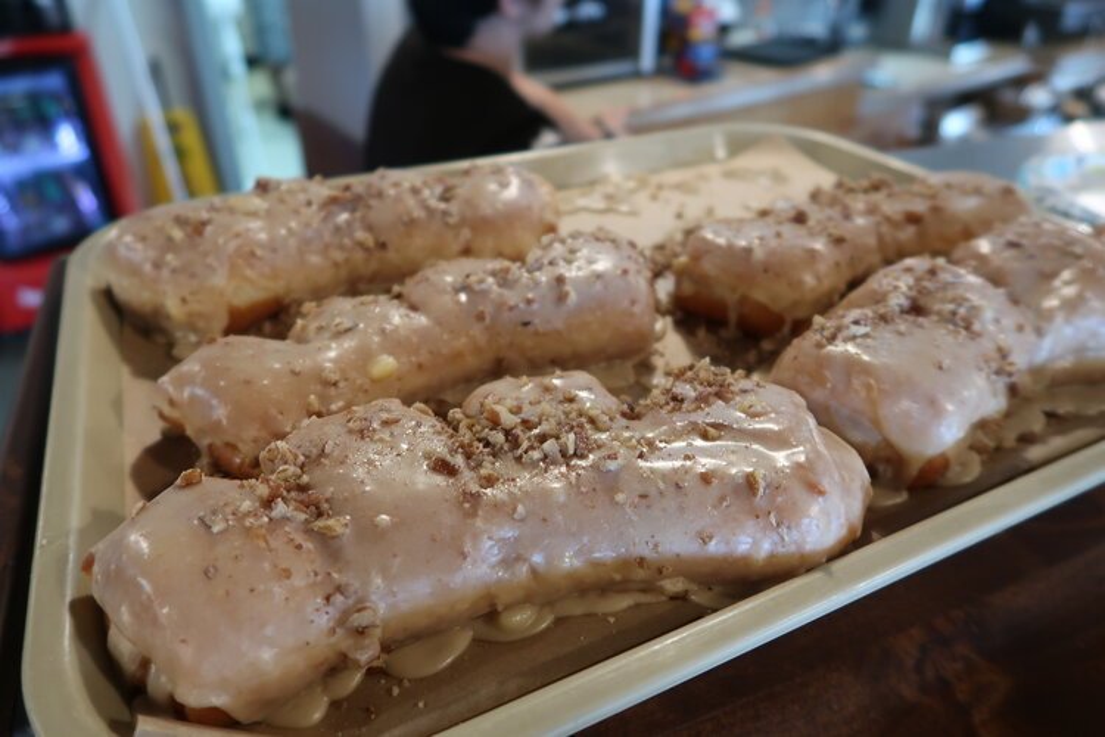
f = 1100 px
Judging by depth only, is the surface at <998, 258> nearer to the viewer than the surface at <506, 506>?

No.

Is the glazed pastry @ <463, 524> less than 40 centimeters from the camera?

Yes.

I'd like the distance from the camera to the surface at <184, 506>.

23.2 centimeters.

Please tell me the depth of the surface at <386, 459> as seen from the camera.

23.9 centimeters.

